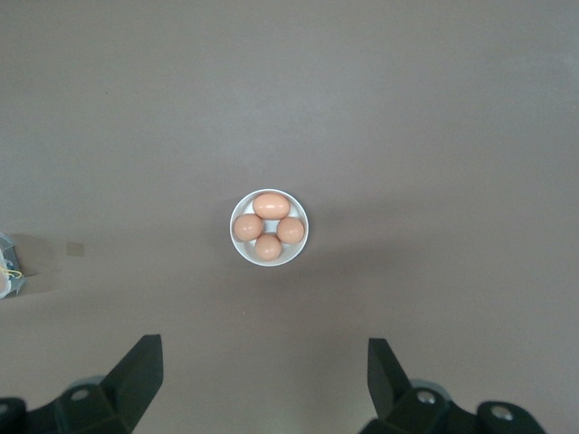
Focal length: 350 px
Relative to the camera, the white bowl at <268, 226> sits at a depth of 55 cm.
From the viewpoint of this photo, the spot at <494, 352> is 60 cm away.
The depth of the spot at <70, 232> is 58 cm.
